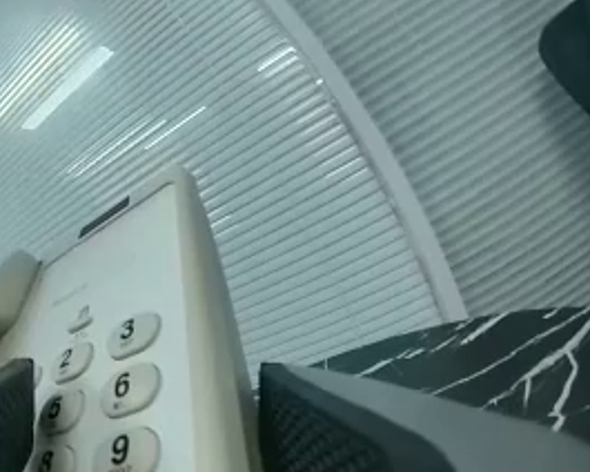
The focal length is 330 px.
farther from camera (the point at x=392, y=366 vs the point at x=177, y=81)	point at x=177, y=81
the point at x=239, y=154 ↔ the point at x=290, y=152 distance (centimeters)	9
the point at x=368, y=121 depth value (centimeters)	58
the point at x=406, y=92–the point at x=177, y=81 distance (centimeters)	43
